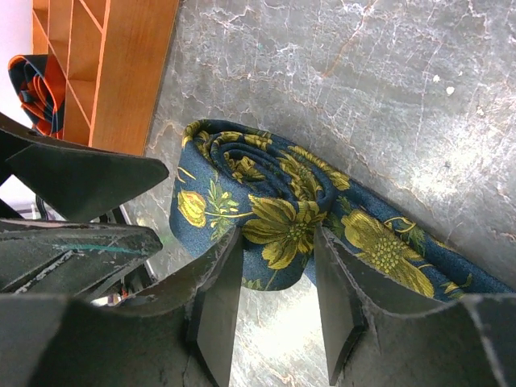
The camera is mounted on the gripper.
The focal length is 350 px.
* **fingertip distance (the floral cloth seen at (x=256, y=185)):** 23 millimeters
